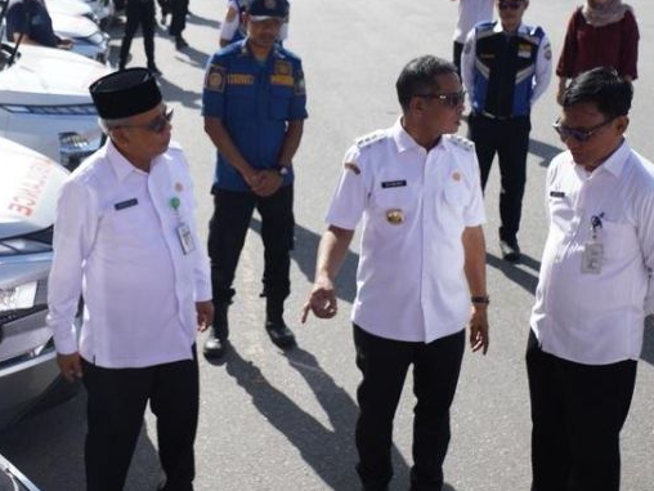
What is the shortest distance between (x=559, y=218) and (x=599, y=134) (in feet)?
1.16

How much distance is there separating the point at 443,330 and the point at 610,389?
2.00 ft

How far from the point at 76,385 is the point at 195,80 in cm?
795

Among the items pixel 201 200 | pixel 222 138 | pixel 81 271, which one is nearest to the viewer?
pixel 81 271

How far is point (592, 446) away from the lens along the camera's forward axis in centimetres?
343

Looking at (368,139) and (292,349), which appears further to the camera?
(292,349)

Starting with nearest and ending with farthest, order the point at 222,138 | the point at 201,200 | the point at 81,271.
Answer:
the point at 81,271
the point at 222,138
the point at 201,200

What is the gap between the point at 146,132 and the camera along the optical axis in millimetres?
3348

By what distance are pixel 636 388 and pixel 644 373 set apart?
0.15 metres

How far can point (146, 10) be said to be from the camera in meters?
11.6

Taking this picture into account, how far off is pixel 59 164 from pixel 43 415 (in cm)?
203

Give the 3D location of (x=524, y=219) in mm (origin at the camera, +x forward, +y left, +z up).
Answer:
(7266, -1397, 187)

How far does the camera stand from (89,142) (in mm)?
6426

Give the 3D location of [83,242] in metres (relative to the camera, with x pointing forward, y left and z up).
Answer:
(3.41, 0.83, 0.01)

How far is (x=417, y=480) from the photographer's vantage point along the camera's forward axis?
389 cm

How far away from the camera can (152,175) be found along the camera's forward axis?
3.45 metres

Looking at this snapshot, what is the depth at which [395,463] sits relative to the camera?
14.1 feet

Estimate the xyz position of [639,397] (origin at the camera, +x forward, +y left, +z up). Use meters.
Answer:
(4.85, -1.46, -0.71)

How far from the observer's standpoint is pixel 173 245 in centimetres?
350

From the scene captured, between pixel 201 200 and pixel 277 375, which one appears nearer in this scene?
pixel 277 375

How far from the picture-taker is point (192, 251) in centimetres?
364

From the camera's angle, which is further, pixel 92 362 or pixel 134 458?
pixel 134 458

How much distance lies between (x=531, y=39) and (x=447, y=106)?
2.90 metres
